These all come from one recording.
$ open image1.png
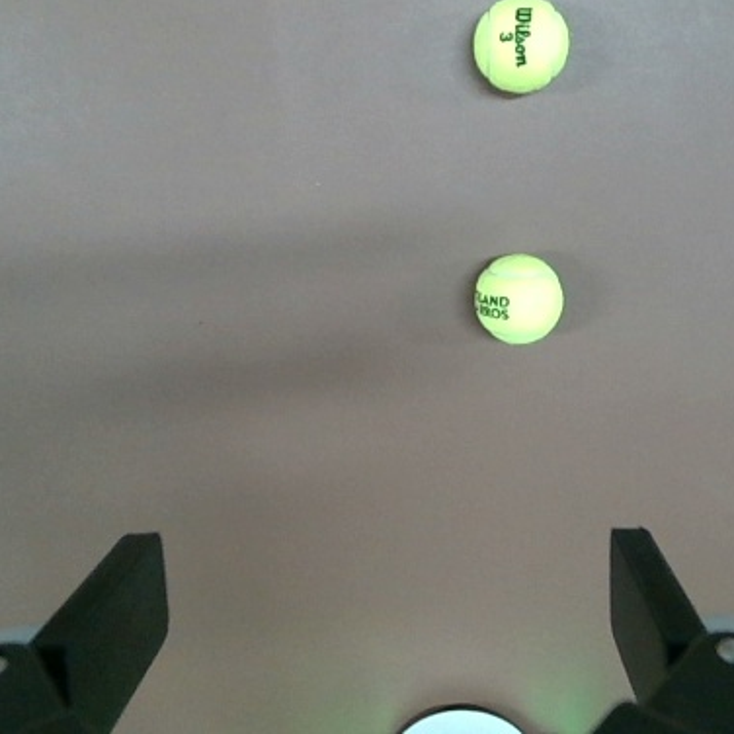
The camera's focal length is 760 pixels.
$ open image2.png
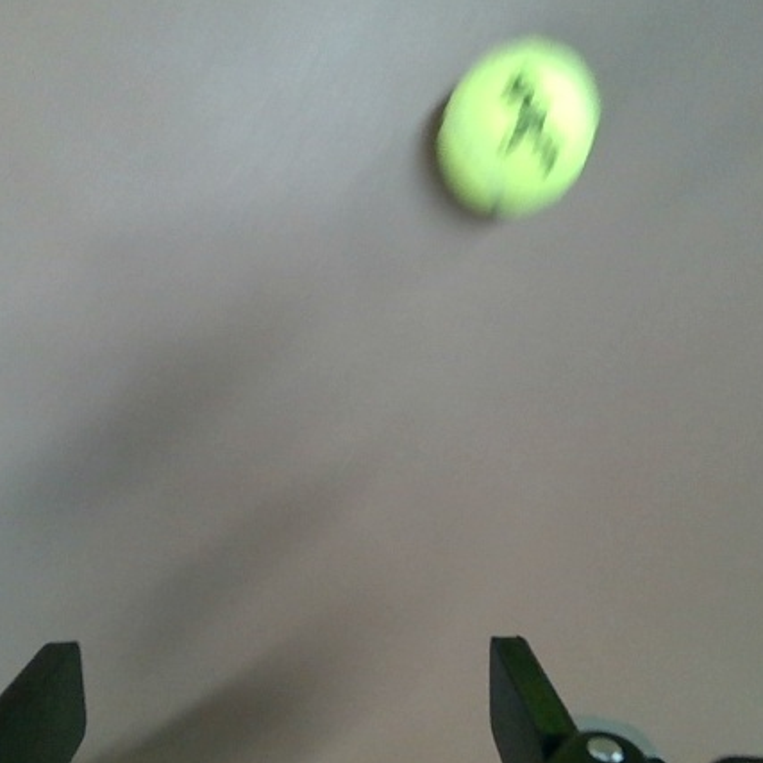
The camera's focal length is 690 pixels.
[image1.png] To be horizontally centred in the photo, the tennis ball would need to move left.
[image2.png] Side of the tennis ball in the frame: right.
